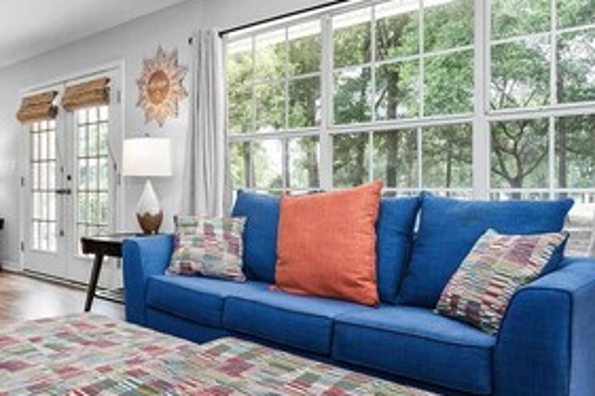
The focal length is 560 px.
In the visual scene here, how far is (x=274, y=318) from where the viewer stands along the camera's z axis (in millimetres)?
2414

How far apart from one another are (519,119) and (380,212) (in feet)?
2.71

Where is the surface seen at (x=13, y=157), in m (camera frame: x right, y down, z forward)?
(-3.34, -0.48, 6.05)

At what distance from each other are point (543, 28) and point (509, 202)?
923 mm

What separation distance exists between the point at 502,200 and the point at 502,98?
1.75 ft

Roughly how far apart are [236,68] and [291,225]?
5.48 feet

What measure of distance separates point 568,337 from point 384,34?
207 centimetres

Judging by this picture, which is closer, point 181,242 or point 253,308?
point 253,308

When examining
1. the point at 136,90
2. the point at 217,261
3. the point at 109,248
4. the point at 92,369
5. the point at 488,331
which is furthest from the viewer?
the point at 136,90

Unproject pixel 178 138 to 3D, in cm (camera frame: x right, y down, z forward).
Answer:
(-97, -48, 436)

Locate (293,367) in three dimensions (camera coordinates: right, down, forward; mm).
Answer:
(-29, 498, 1699)

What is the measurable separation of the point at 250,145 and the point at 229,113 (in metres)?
0.30

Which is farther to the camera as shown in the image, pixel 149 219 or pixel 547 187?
pixel 149 219

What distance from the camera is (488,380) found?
1.96 metres

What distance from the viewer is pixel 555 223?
2.44 m

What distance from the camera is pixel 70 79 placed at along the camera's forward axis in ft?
17.4

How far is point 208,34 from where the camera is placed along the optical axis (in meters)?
3.98

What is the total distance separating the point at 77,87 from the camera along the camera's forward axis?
16.9 ft

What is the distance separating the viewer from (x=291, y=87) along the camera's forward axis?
3762 millimetres

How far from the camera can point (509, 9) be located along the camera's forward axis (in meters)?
3.01

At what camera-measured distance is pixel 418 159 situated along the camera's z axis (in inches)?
129

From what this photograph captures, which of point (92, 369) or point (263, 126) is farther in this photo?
point (263, 126)

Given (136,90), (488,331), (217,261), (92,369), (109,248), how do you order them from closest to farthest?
1. (92,369)
2. (488,331)
3. (217,261)
4. (109,248)
5. (136,90)
